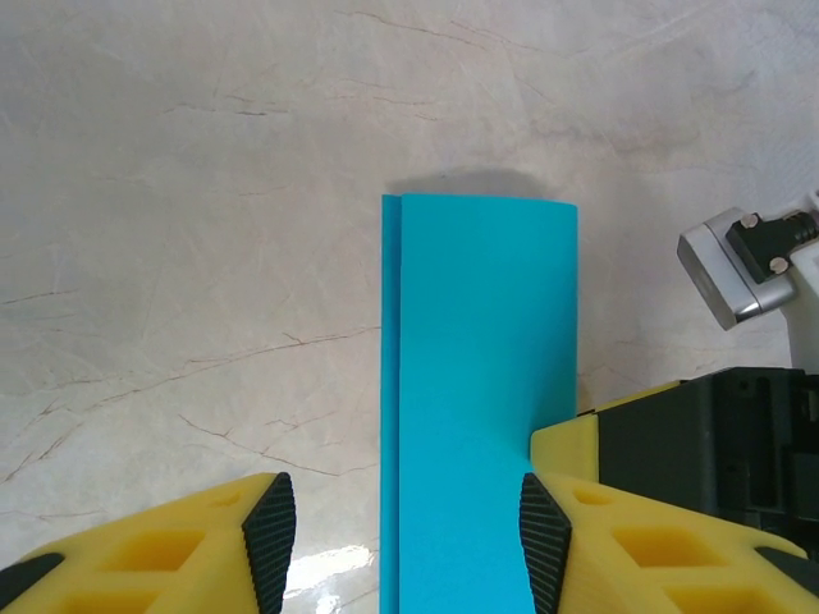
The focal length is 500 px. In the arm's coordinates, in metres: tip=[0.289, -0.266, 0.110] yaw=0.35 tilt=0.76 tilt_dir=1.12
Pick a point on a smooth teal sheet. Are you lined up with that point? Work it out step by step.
Smooth teal sheet: pixel (479, 357)
Spot straight below the gripper: (251, 425)
Gap right in the picture ≈ 0.091 m
Gap up in the picture ≈ 0.020 m
Picture right, in the arm's axes = (cos(yaw), sin(yaw)) = (cos(0.35), sin(0.35)) = (0.939, 0.343)
Picture up, in the arm's axes = (-sin(yaw), cos(yaw)) = (-0.343, 0.939)
Move = gap right × picture right + gap up × picture up = 0.091 × (0.939, 0.343) + 0.020 × (-0.343, 0.939) = (0.079, 0.050) m
New position = tip + move = (0.289, -0.266) + (0.079, 0.050) = (0.368, -0.216) m
Distance to move = √(0.079² + 0.050²) = 0.093 m
Lined up (within 0.02 m)? 0.093 ≥ 0.02, so no
